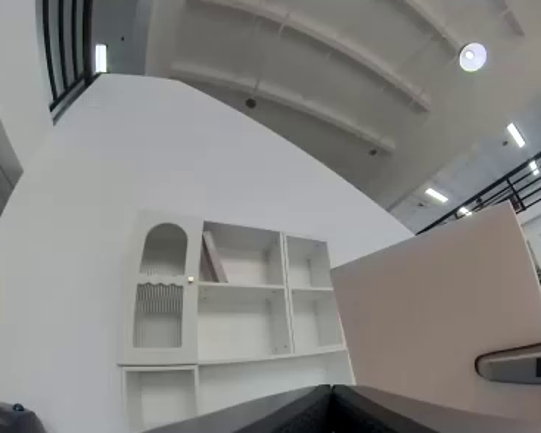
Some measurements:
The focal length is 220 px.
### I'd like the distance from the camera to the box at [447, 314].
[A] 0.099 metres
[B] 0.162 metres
[B]

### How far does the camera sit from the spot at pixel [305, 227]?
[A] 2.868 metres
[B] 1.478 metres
[B]

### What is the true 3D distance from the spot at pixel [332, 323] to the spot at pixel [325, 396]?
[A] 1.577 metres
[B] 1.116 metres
[B]

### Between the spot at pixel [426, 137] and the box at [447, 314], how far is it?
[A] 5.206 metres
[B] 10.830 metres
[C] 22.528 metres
[A]

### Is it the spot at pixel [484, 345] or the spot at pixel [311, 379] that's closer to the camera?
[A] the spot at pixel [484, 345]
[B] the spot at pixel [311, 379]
[A]

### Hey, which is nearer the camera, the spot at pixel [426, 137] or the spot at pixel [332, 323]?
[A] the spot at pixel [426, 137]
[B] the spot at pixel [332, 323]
[B]

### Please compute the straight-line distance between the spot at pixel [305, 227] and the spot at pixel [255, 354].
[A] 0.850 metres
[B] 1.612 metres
[A]

